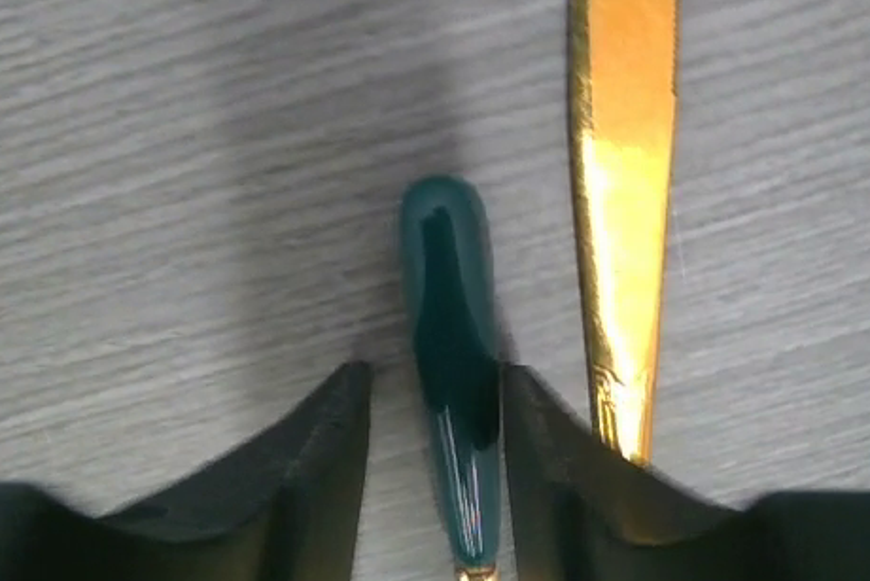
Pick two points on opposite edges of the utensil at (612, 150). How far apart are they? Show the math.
Real size ~ 1.9 cm
Endpoints: (572, 150), (670, 150)
Size in the image = 670 - 572 = 98 px
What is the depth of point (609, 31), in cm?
13.2
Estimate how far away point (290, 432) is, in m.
0.102
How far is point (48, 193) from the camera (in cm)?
13.6
